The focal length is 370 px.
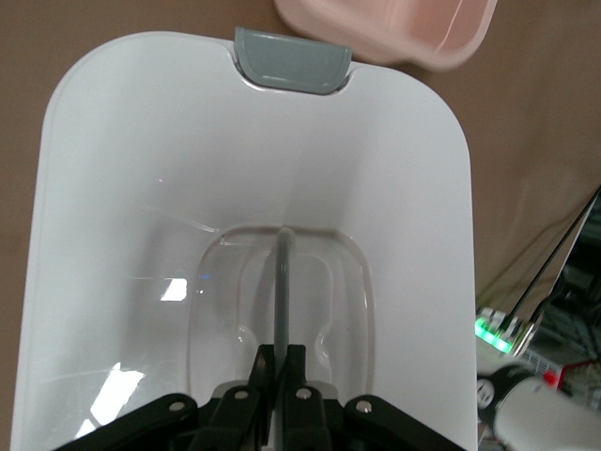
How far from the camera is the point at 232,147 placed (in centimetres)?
18.3

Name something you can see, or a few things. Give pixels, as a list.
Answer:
- clear recessed handle [283,292]

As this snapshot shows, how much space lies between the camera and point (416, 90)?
19.2 centimetres

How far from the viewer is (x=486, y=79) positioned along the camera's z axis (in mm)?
569

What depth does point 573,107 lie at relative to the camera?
0.650 meters

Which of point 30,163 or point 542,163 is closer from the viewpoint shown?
point 30,163

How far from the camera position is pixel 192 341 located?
0.186m

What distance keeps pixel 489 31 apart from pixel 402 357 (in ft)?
1.848

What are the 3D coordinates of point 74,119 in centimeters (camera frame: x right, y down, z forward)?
(-9.8, -4.7, 15.4)

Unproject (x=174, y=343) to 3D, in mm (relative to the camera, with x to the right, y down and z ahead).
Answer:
(-65, 57, 182)

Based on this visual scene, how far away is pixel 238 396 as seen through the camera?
11.6cm

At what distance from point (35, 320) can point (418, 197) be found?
0.187 metres

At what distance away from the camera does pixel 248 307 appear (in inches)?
7.55

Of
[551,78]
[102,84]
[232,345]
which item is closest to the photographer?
[102,84]

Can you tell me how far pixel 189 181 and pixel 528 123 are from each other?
0.645 m

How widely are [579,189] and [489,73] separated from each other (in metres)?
0.332

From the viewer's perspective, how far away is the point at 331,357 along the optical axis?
197 millimetres

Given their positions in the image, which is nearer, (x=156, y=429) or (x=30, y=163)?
(x=156, y=429)
